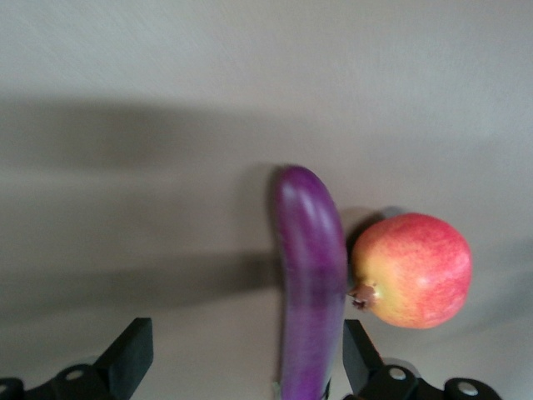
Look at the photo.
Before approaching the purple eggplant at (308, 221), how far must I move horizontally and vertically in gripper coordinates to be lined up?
Right by 0.033 m, then up by 0.050 m.
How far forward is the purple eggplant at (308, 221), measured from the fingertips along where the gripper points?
0.026 m.
